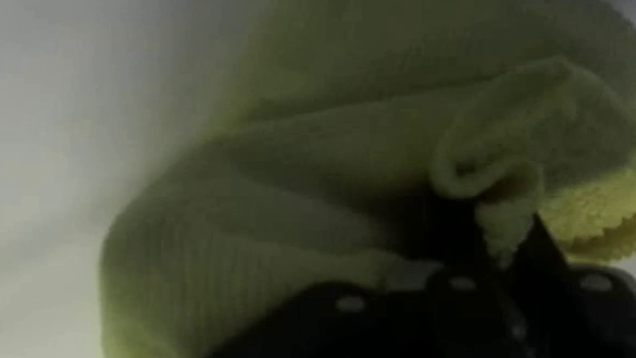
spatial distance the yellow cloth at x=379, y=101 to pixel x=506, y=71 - 2.7 centimeters.
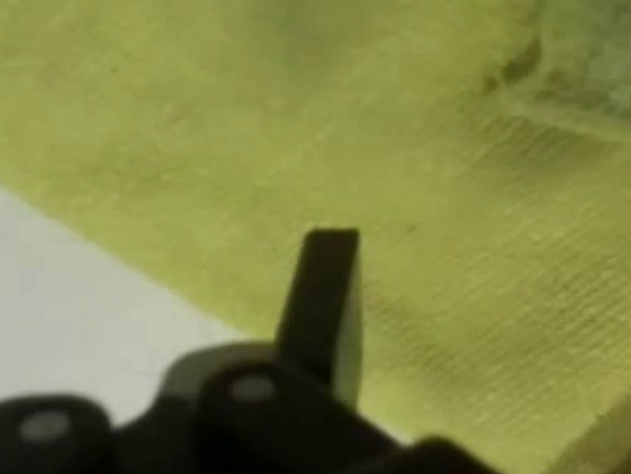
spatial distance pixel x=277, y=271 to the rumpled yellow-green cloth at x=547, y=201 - 5.3 centimeters.
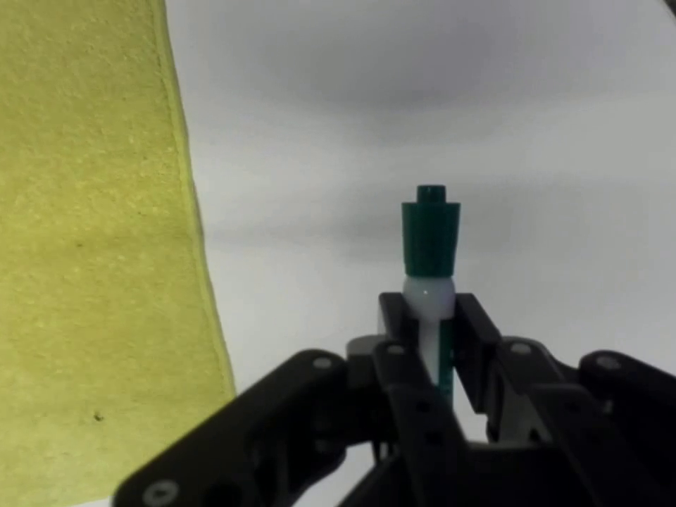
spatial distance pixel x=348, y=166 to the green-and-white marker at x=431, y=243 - 11.9 centimeters.
